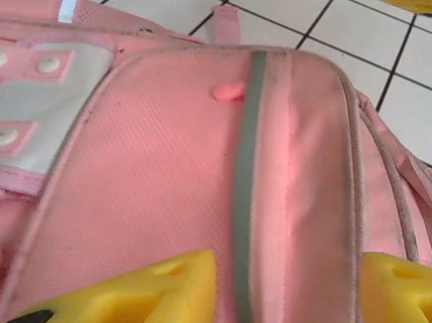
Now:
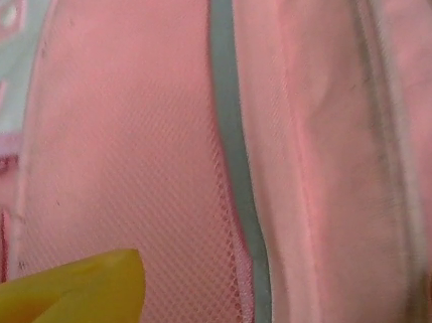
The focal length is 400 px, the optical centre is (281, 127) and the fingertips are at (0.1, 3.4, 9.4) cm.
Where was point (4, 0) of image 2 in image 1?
[46, 46]
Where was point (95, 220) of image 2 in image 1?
[102, 271]
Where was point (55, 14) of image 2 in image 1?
[104, 91]
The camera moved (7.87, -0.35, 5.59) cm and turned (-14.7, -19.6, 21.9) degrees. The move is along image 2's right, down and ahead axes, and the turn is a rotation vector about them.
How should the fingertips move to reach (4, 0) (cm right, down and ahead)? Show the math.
Same point in image 1: (46, 46)
Lens distortion: small
Corrected for the turn = (46, 46) rotated by (14.7, 19.6, -21.9) degrees = (165, 17)
Disparity in x = 165 - 4 = 161 px
Pixels from centre = 165 - 281 = -116 px
Depth = (focal length × move right - pixels from centre × move ahead) / disparity = (400 × 7.87 - (-116) × 5.59) / 161 = (3148 - (-648.44)) / 161 = 3796.44 / 161 = 23.6 cm
Right of the camera ≈ -16.6 cm
Down from the camera ≈ -7.6 cm
From the fingertips = (right, down, depth) - fingertips = (-16.6, -7.6, 23.6) - (0.1, 3.4, 9.4) = (-16.7, -11.0, 14.2) cm
Between the fingers? no
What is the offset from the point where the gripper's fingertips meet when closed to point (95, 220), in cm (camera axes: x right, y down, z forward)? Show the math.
Same point in image 1: (102, 271)
Lens distortion: small
Corrected for the turn = (102, 271) rotated by (14.7, 19.6, -21.9) degrees = (292, 183)
Disparity in x = 292 - 95 = 197 px
Pixels from centre = 292 - 281 = 11 px
Depth = (focal length × move right - pixels from centre × move ahead) / disparity = (400 × 7.87 - 11 × 5.59) / 197 = (3148 - 61.49) / 197 = 3086.51 / 197 = 15.7 cm
Right of the camera = (x - centre x) × depth / focal length = (95 - 281) × 15.7 / 400 = -7.3 cm
Down from the camera = (y - centre y) × depth / focal length = (220 - 127) × 15.7 / 400 = 3.7 cm
From the fingertips = (right, down, depth) - fingertips = (-7.3, 3.7, 15.7) - (0.1, 3.4, 9.4) = (-7.4, 0.3, 6.3) cm
Between the fingers? no
